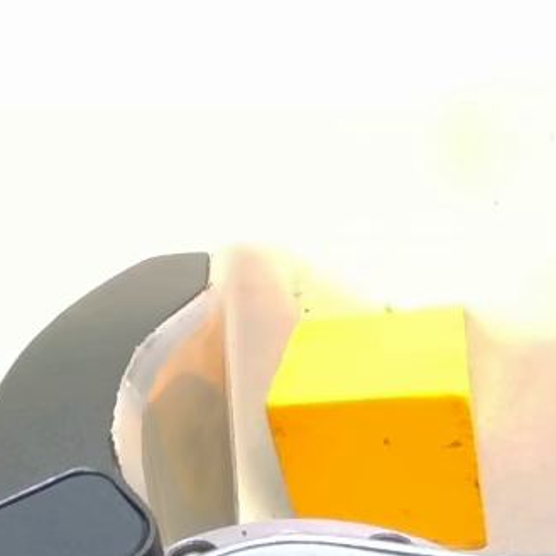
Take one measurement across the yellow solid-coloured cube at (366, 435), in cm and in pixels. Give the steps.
Actual span ≈ 3.9 cm
Endpoints: (275, 445), (472, 425)
Span in the image = √((472 - 275)² + (445 - 425)²) = 198 px
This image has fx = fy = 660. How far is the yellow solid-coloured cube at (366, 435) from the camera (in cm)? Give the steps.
Distance = focal length · actual span / span in the image = 660 · 3.9 / 198 = 13.0 cm
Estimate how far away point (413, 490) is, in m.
0.134
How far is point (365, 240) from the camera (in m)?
0.155
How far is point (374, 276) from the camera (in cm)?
15.8
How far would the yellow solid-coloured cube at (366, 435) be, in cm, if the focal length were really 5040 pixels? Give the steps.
Distance = focal length · actual span / span in the image = 5040 · 3.9 / 198 = 99.3 cm
